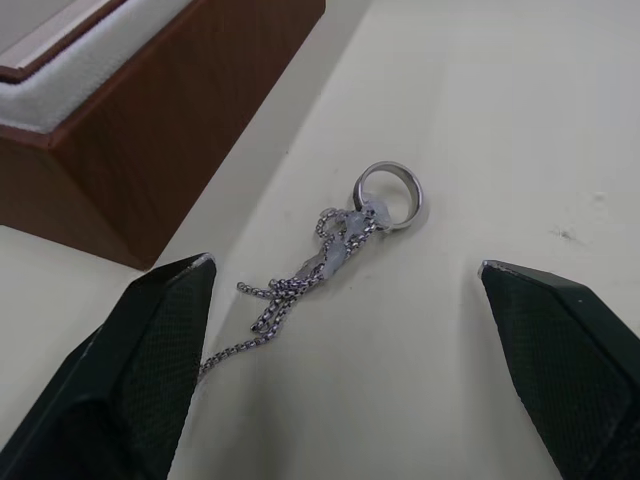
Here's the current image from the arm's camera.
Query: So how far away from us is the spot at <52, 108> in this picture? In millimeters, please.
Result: 81 mm
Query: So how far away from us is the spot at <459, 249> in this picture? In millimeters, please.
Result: 120 mm
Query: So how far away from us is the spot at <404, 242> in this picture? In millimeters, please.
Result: 122 mm
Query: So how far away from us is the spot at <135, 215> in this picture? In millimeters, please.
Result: 106 mm
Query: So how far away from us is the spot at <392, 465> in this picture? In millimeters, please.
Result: 87 mm
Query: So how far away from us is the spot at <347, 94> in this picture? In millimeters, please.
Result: 171 mm
